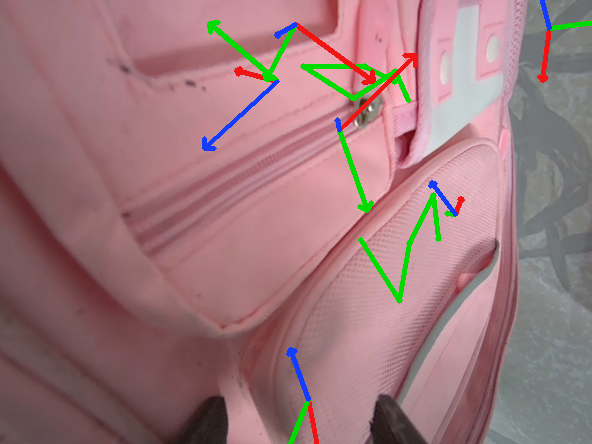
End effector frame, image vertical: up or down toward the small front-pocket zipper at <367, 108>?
Up.

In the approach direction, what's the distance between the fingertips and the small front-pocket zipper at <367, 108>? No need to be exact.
Around 5 centimetres.

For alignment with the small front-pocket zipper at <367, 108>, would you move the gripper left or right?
Right.

